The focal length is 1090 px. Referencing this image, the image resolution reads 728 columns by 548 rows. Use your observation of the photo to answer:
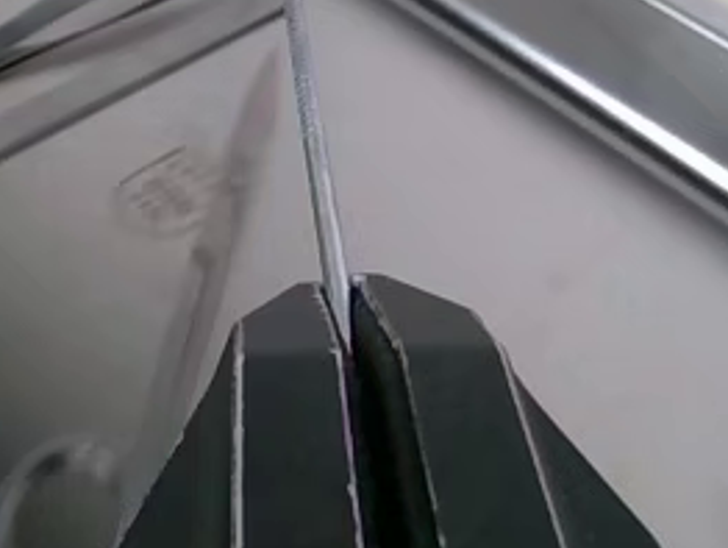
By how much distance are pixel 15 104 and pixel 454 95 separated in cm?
8.9

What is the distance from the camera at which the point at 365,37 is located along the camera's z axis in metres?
0.238

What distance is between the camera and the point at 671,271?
205mm

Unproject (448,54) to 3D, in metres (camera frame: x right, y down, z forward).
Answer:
(0.018, -0.047, 0.239)

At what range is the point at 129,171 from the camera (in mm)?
197

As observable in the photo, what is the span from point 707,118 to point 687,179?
12 mm

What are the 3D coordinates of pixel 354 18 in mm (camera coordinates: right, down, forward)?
(-2, -57, 243)

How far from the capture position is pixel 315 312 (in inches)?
3.34

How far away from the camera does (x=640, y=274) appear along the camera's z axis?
20.4cm

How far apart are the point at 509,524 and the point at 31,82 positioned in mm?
174

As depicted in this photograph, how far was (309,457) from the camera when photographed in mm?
67

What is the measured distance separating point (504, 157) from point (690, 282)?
0.138 feet

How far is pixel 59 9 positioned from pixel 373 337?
0.576 ft

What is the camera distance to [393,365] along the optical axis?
0.076m

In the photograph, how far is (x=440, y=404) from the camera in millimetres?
72

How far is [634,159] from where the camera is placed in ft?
0.733

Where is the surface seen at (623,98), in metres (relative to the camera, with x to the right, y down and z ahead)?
(0.051, -0.035, 0.225)
